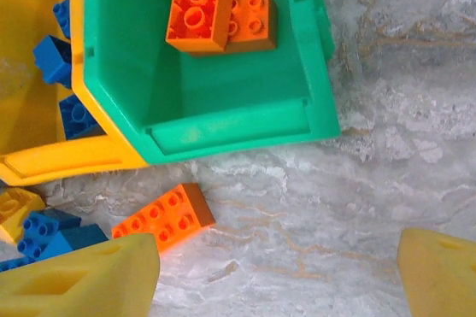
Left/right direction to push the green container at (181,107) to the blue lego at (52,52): left.
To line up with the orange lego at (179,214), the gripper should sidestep left.
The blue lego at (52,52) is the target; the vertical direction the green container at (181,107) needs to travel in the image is up.
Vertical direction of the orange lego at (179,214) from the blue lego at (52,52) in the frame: down
